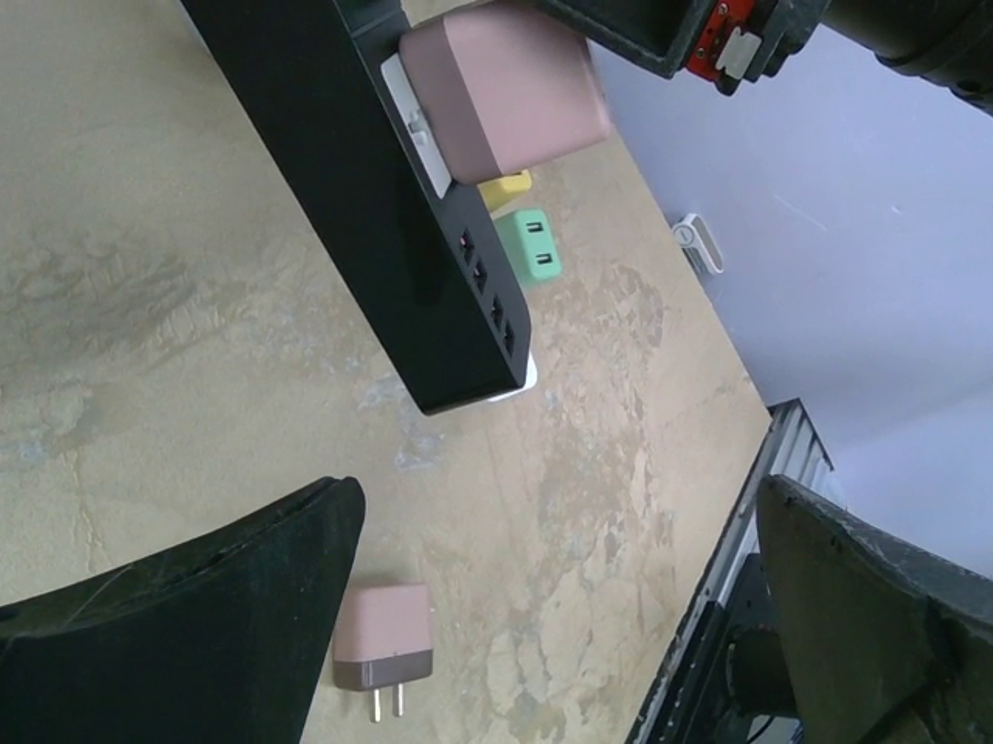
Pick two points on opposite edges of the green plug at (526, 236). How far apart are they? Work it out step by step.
Real size ≈ 4.1 cm
Endpoints: (517, 211), (544, 283)
Apparent size = √((544 - 517)² + (283 - 211)²) = 77 px
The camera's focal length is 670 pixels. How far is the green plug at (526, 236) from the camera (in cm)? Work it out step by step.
Distance from the camera = focal length × real size / apparent size = 670 × 4.1 / 77 = 35.7 cm
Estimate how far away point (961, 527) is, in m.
0.73
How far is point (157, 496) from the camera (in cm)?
27.6
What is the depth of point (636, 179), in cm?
60.2
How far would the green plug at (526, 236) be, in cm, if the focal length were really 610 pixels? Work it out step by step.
Distance from the camera = focal length × real size / apparent size = 610 × 4.1 / 77 = 32.5 cm
